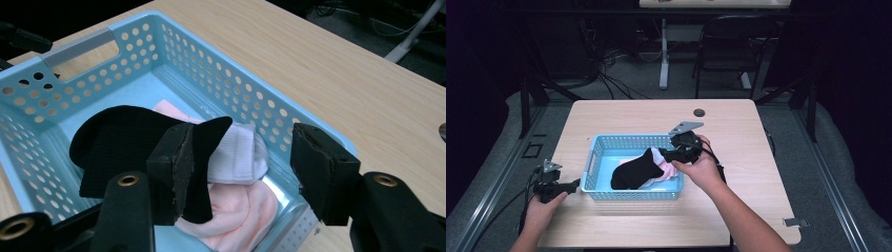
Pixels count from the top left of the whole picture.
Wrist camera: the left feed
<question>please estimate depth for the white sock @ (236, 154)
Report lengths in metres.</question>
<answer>0.237</answer>
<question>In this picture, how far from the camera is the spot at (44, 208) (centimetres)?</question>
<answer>16.5</answer>
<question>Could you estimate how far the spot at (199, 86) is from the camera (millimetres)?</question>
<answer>316</answer>
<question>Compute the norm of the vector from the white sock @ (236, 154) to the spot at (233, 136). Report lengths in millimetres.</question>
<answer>25</answer>
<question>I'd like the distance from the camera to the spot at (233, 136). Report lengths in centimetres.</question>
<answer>25.3</answer>
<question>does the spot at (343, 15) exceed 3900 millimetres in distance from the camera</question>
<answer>no</answer>
